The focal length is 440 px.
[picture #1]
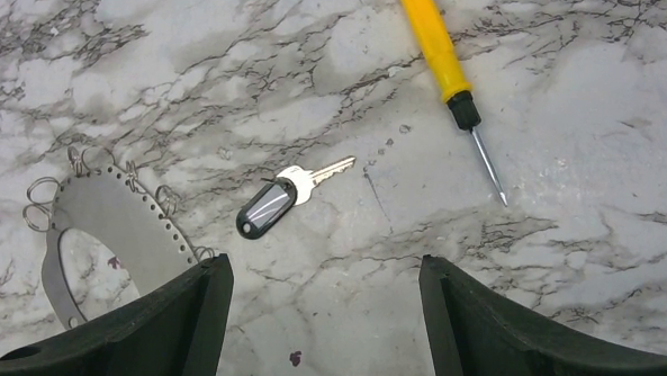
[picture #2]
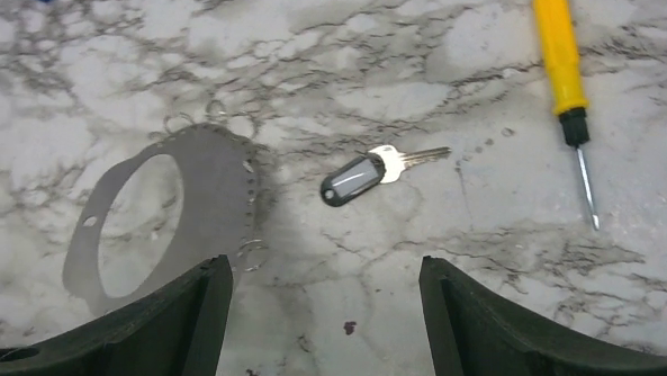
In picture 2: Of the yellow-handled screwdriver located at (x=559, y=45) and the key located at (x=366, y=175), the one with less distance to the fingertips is the key.
